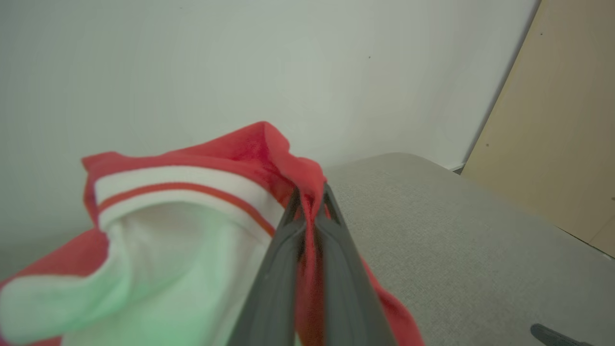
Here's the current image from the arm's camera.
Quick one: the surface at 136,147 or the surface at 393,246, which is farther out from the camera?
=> The surface at 136,147.
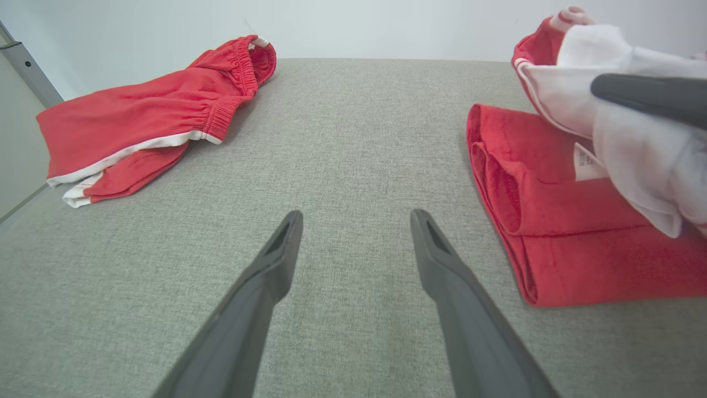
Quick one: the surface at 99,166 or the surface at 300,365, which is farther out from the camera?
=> The surface at 99,166.
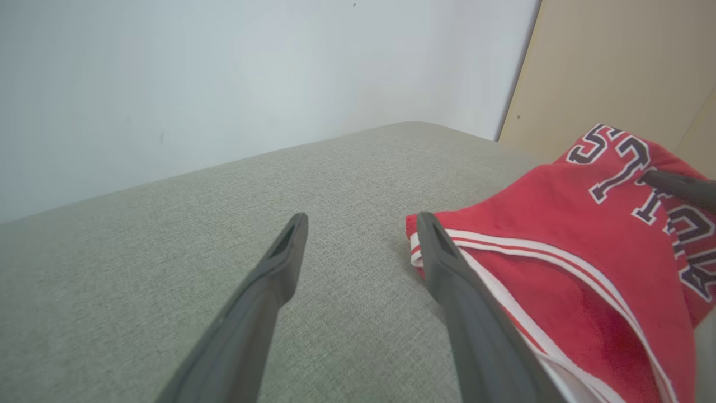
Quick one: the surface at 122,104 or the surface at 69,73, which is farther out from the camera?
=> The surface at 122,104.
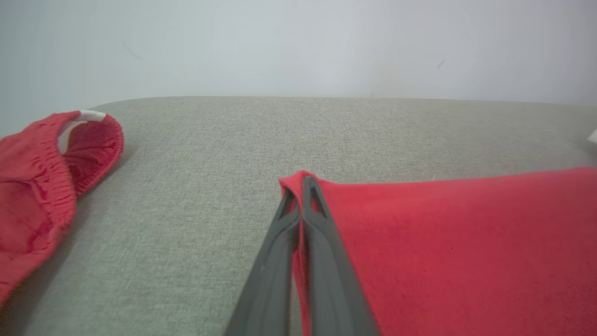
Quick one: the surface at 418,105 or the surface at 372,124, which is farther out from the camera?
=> The surface at 418,105.
